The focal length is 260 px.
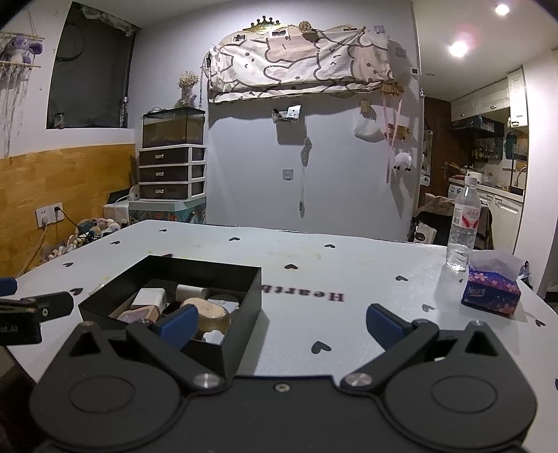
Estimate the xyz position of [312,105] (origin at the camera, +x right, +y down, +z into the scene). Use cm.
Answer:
(13.2, -65.9, 113.5)

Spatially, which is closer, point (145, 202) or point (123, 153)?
point (145, 202)

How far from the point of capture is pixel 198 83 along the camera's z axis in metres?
1.176

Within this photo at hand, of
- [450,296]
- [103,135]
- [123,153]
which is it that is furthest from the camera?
[123,153]

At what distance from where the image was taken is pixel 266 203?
4.392ft

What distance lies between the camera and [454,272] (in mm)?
508

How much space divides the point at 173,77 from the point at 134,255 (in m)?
1.227

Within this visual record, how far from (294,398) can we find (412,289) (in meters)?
0.456

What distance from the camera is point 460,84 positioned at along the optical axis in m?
1.857

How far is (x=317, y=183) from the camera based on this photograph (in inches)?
49.48

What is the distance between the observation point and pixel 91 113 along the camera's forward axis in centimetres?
103.7

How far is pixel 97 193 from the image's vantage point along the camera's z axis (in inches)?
44.87

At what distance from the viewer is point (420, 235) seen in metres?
1.143

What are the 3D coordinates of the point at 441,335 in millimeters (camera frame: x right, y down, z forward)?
(55, 33, 75)

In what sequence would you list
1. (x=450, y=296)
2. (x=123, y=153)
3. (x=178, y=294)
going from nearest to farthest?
(x=178, y=294), (x=450, y=296), (x=123, y=153)

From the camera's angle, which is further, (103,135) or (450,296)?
(103,135)

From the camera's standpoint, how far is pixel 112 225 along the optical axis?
3.565ft

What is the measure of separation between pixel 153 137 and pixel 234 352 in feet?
4.225

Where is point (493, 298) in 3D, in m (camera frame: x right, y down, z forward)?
(0.361, 0.099, 0.335)

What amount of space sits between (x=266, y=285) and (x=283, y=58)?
1.160 m

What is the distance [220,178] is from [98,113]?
89.0 centimetres

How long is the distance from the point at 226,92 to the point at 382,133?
2.647 ft

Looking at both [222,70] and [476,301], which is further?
[222,70]
